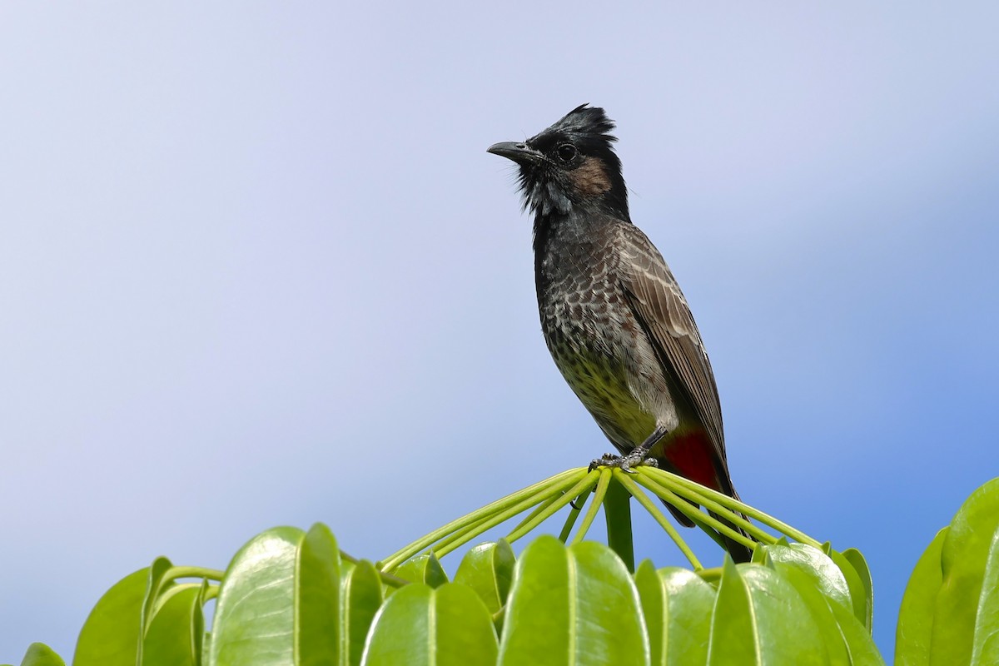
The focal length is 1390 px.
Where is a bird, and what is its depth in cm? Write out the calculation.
Location: (619, 311)
Edge pixels: (548, 128), (735, 559)
Size in the image = sqrt((735 - 548)^2 + (559 - 128)^2) = 470 px
Real size ≈ 15.8 cm
Depth = focal length * real size / size in the image = 1390 * 15.8 / 470 = 46.7 cm
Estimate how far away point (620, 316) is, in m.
0.453
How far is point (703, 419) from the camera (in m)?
0.454
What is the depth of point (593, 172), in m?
0.497
